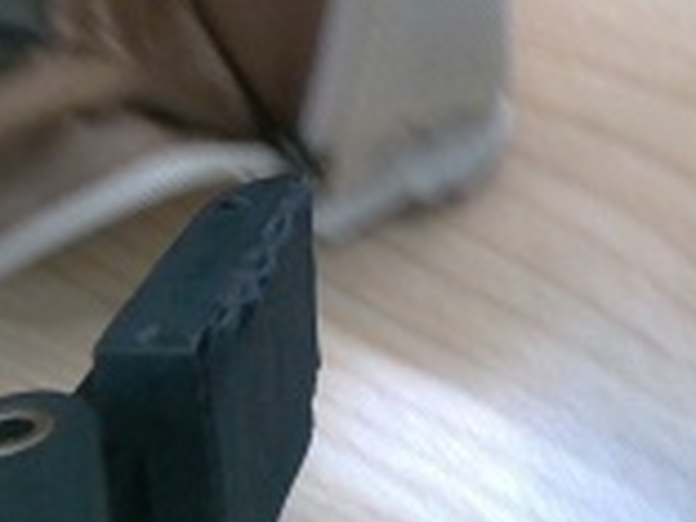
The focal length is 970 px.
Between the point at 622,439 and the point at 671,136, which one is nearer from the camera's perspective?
the point at 622,439

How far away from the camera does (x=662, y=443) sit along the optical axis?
13.1 cm

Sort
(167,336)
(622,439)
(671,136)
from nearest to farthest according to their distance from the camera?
(167,336), (622,439), (671,136)

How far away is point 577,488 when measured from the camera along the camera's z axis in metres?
0.130

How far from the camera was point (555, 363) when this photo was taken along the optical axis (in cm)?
14.1

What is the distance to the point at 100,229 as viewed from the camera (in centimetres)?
17.4

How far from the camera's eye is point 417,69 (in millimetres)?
143

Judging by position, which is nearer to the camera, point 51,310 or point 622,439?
point 622,439

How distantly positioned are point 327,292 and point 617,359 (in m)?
0.046

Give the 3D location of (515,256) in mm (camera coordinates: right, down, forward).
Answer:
(27, -1, 152)

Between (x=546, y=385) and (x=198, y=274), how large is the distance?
0.073 metres

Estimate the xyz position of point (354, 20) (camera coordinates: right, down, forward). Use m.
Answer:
(0.001, -0.034, 0.134)

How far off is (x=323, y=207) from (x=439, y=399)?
1.40 inches

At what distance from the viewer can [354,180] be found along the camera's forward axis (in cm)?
15.2

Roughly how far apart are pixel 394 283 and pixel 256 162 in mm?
30

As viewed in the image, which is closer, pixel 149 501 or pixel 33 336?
pixel 149 501

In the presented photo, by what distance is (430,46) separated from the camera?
0.464 feet

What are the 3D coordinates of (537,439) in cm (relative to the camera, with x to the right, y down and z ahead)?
(2.7, 2.5, 13.5)

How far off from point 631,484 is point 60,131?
3.81 inches

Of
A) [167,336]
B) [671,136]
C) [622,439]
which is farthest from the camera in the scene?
[671,136]

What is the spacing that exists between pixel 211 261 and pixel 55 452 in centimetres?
2.2

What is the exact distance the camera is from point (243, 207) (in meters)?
0.093

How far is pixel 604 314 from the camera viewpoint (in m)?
0.143
